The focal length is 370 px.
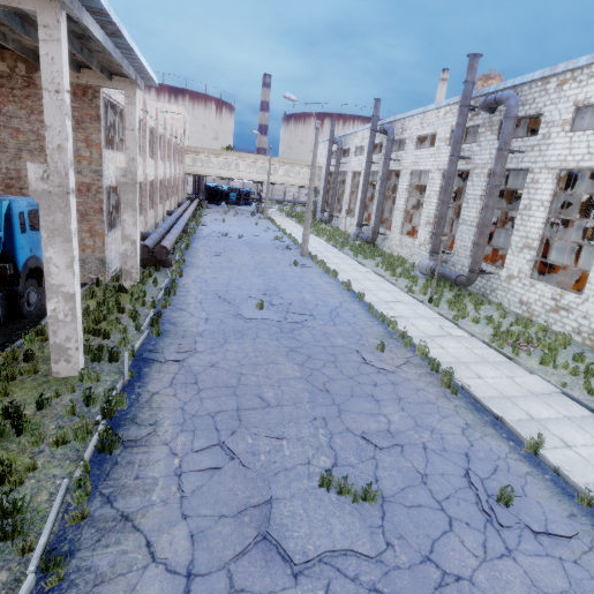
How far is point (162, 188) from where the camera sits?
31.4 metres

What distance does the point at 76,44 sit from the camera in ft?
32.0

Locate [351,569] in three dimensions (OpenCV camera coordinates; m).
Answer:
(0.76, 3.78, 5.29)

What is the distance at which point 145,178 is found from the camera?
22.8 m

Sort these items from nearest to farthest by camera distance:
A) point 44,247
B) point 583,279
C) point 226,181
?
point 44,247
point 583,279
point 226,181

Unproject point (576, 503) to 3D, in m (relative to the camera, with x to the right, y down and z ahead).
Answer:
(5.11, 3.76, 6.82)

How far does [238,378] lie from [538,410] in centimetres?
793

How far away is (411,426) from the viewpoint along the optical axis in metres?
8.54

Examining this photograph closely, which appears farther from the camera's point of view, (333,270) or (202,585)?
(333,270)

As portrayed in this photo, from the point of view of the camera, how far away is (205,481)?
648cm

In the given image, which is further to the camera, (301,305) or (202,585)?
(301,305)

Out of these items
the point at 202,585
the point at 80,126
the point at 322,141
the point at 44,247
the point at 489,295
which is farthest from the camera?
the point at 322,141

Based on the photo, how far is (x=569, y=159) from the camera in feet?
51.2

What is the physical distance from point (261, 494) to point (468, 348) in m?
9.79

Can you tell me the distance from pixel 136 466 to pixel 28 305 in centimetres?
799

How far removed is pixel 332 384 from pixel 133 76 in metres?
11.5

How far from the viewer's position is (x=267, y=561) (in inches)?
208

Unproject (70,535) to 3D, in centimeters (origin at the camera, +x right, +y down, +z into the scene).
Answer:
(-316, 332, 536)

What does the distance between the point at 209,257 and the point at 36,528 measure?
60.1 feet

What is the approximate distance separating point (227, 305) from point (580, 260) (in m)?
28.2

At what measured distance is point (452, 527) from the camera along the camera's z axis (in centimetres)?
608

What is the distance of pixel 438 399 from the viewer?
9.74 m
